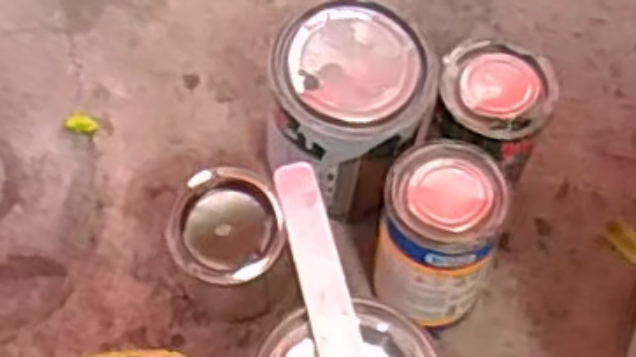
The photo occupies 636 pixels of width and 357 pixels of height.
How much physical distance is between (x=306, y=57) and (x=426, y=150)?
9.5 centimetres

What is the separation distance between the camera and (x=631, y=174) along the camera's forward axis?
2.381ft

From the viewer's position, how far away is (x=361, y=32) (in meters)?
0.622

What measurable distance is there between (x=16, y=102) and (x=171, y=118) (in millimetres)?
119

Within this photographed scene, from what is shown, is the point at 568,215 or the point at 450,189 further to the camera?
the point at 568,215

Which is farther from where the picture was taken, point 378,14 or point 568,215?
point 568,215

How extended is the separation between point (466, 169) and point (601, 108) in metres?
0.220

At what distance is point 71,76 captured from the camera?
0.760m

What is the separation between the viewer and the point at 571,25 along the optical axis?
783 millimetres

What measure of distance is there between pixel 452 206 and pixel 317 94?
0.356 ft

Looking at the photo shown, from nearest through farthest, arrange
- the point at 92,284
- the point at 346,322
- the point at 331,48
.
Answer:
the point at 346,322 → the point at 331,48 → the point at 92,284

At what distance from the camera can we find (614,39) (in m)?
0.778

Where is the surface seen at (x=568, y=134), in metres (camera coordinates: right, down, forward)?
(0.188, -0.033, 0.740)

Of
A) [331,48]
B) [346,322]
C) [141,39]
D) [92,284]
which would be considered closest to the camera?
[346,322]

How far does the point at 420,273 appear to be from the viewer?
1.958 feet

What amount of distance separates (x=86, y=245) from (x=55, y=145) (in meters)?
0.085

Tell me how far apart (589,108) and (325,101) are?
0.252 m

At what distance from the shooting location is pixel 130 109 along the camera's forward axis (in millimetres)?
747

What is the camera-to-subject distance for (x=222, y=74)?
0.755 m

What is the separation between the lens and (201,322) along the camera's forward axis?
0.670 meters

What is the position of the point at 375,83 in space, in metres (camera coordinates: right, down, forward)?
(0.035, -0.059, 0.610)

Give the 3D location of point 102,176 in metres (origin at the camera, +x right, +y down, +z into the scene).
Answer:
(-0.159, -0.001, 0.724)

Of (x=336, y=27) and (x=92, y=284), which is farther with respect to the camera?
(x=92, y=284)
